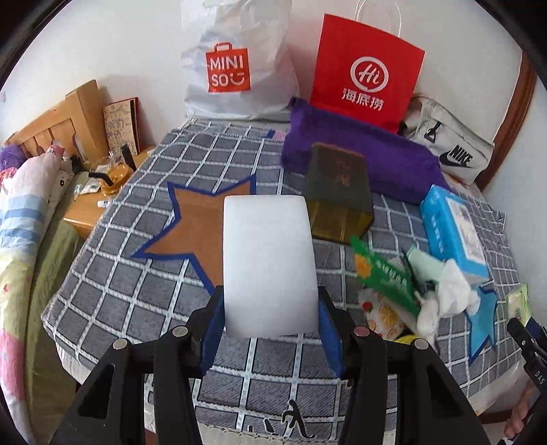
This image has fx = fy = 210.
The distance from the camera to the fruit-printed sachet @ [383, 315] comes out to 16.9 cm.
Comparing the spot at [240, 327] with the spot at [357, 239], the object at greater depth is the spot at [357, 239].
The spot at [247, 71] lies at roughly 28.1 cm from the camera.
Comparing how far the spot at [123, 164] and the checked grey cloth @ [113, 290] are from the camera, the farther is the spot at [123, 164].
